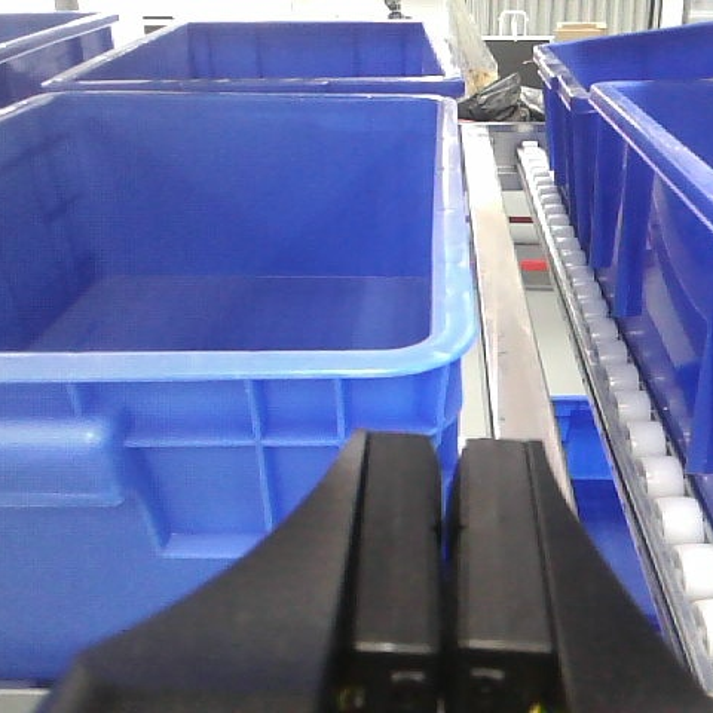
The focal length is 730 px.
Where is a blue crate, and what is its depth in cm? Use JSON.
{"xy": [383, 58], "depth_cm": 104.2}
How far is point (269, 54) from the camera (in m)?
1.039
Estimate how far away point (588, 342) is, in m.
0.604
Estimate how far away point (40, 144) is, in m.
0.555
